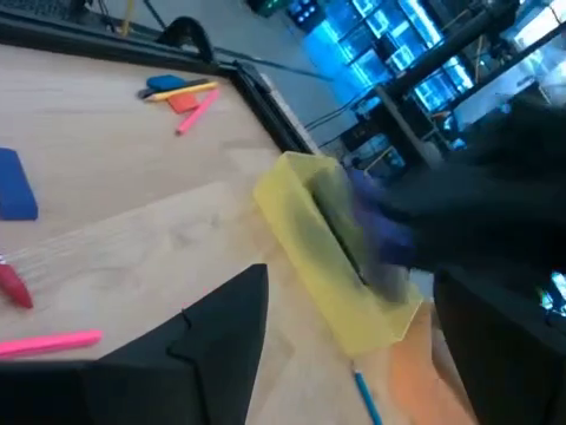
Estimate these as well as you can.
Relative to the camera, is the surface at (513, 214) nearer than the surface at (183, 249)? (Y/N)
Y
Is the surface at (70, 235) nearer the camera than the surface at (211, 203), or is it the reverse?
the surface at (70, 235)
What depth would a depth sensor at the camera report for the surface at (123, 36)?
43.2 cm
Report the point-to-point distance between the surface at (123, 36) and the surface at (331, 392).
43.7 cm
In the actual world, the surface at (70, 235) is how far from the surface at (183, 249)?
9.2 cm
